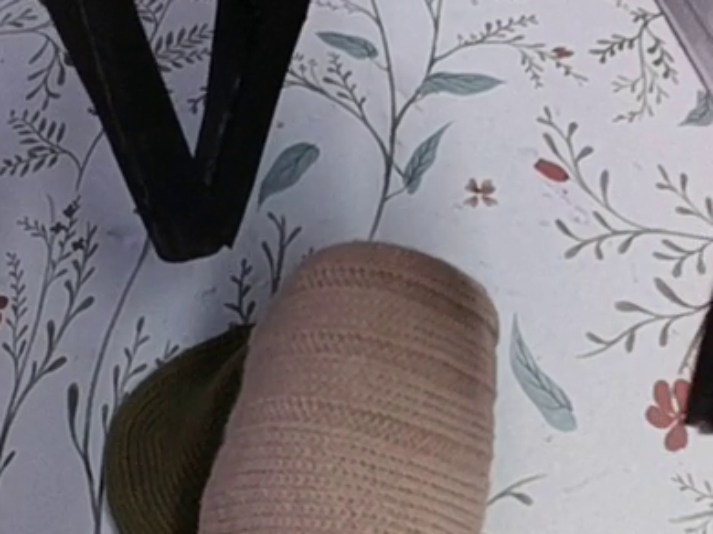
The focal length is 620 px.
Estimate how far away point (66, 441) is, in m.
0.136
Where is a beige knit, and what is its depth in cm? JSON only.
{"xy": [350, 489], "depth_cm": 8.2}
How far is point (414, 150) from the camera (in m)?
0.180
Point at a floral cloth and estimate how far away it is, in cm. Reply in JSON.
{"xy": [496, 108], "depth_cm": 19.0}
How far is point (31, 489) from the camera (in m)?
0.130
